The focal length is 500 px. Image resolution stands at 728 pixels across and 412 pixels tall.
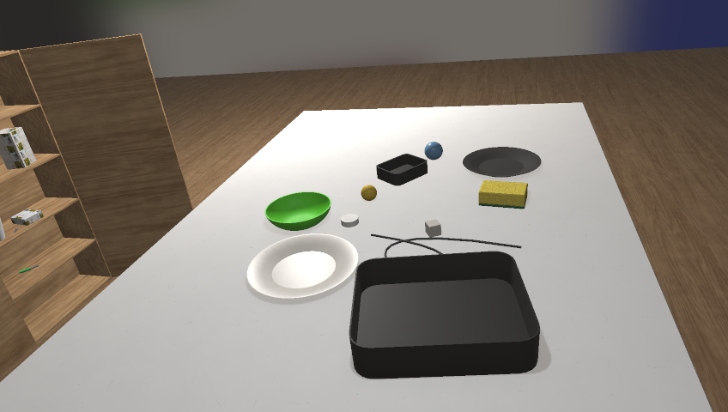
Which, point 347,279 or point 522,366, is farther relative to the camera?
point 347,279

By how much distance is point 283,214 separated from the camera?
1.304 meters

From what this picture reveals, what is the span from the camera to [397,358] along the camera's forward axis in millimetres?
770

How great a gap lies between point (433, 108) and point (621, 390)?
144.5cm

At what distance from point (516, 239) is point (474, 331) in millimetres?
317

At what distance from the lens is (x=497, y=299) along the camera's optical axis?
0.926 meters

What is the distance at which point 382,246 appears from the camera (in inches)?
44.72

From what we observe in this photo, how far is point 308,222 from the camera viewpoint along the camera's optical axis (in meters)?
1.193

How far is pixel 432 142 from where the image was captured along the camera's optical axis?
152.3 cm

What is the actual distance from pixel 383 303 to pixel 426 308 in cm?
8.3

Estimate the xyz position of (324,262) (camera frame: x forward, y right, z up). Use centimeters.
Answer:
(109.8, -8.5, -12.3)

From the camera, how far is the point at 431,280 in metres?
0.994

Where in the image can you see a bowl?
(298,210)

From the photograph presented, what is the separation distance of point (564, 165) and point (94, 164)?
5.820ft

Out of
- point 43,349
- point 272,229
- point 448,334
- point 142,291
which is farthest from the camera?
point 272,229

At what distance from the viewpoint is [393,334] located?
34.42 inches

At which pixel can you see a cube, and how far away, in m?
(433, 227), 1.139 m

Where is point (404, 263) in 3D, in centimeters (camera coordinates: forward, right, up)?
(97.9, 7.9, -11.3)

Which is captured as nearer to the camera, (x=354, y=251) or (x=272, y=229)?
(x=354, y=251)

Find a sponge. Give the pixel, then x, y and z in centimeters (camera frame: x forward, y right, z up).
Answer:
[503, 194], at (121.9, 33.9, 2.8)
